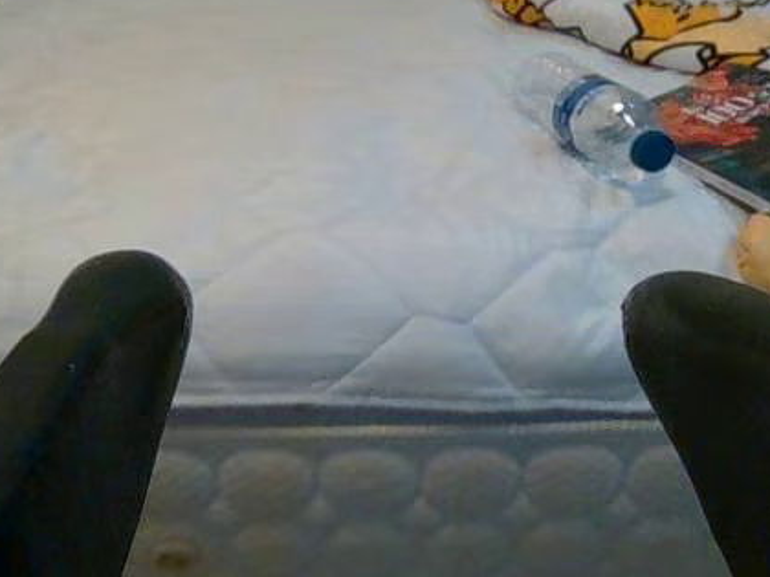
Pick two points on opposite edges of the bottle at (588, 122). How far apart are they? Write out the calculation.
Actual size ≈ 6.1 cm
Opposite edges: (567, 148), (620, 85)
Size in pixels = √((620 - 567)² + (148 - 85)²) = 82 px
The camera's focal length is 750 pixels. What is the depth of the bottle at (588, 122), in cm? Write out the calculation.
Distance from the camera = focal length · actual size / size in pixels = 750 · 6.1 / 82 = 55.8 cm
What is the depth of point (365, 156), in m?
0.60
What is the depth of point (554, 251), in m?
0.49
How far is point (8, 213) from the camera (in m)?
0.53
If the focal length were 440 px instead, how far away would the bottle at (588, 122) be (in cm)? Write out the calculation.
Distance from the camera = focal length · actual size / size in pixels = 440 · 6.1 / 82 = 32.7 cm
